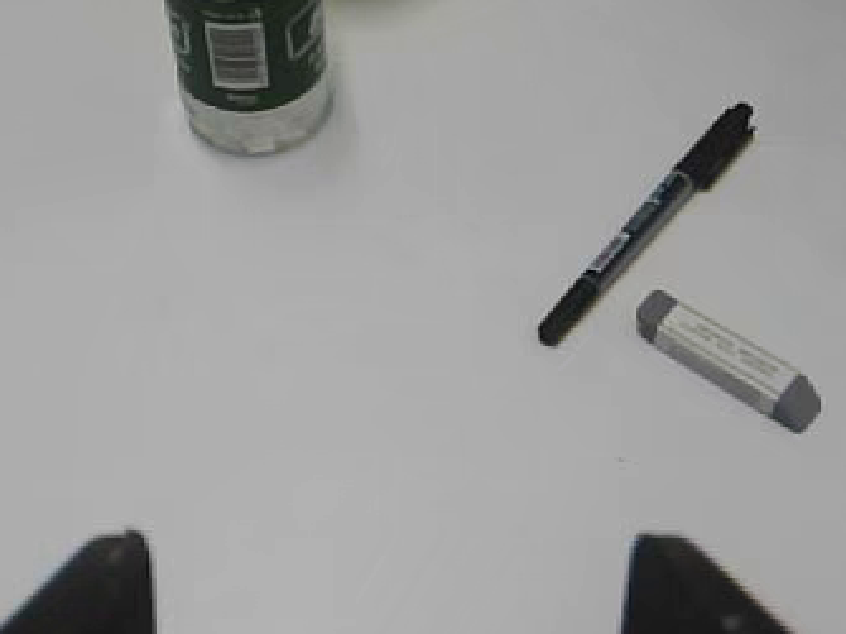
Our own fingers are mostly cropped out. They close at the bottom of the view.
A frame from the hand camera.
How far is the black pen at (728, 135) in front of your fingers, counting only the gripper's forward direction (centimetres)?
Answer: 36.7
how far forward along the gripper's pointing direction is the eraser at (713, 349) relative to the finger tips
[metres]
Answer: 0.278
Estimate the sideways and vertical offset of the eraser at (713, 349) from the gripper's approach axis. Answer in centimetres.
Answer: right: 11.4, down: 9.5
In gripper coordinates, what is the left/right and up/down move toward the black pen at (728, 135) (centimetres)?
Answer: right: 13.8, down: 4.4
